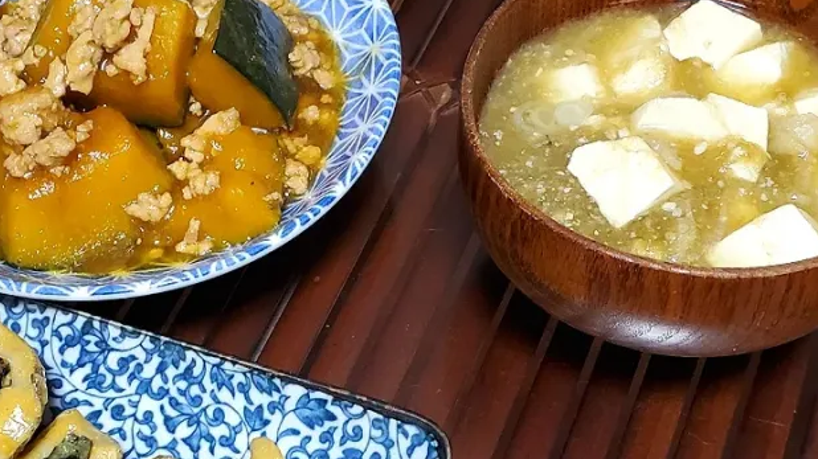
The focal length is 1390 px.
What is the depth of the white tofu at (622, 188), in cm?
40.0
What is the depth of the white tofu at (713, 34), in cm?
42.4
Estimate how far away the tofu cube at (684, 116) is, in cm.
41.6
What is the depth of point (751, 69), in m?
0.420
